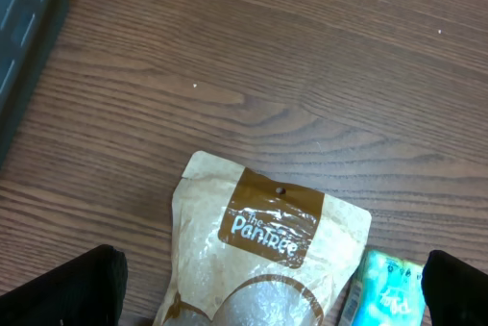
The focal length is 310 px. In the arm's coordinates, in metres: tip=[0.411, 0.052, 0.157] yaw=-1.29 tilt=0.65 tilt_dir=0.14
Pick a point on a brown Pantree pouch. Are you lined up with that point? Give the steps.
Brown Pantree pouch: pixel (269, 238)
Spot straight below the gripper: (251, 233)
Gap right in the image ≈ 0.013 m
Gap up in the image ≈ -0.004 m
Image right, in the arm's axes = (cos(yaw), sin(yaw)) = (cos(-1.29), sin(-1.29)) = (0.277, -0.961)
Image up, in the arm's axes = (-sin(yaw), cos(yaw)) = (0.961, 0.277)
Move = gap right · image right + gap up · image up = 0.013 · (0.277, -0.961) + (-0.004) · (0.961, 0.277) = (0.000, -0.014) m
Target = tip + move = (0.411, 0.052) + (0.000, -0.014) = (0.411, 0.038) m
Distance to move = √(0.000² + (-0.014)²) = 0.014 m
Lined up (within 0.02 m)? 0.014 < 0.02, so yes
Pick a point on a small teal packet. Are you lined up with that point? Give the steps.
Small teal packet: pixel (384, 303)
Spot straight below the gripper: (251, 233)
Gap right in the image ≈ 0.100 m
Gap up in the image ≈ -0.051 m
Image right, in the arm's axes = (cos(yaw), sin(yaw)) = (cos(-1.29), sin(-1.29)) = (0.277, -0.961)
Image up, in the arm's axes = (-sin(yaw), cos(yaw)) = (0.961, 0.277)
Move = gap right · image right + gap up · image up = 0.100 · (0.277, -0.961) + (-0.051) · (0.961, 0.277) = (-0.021, -0.110) m
Target = tip + move = (0.411, 0.052) + (-0.021, -0.110) = (0.390, -0.058) m
Distance to move = √((-0.021)² + (-0.110)²) = 0.112 m
Lined up (within 0.02 m)? 0.112 ≥ 0.02, so no
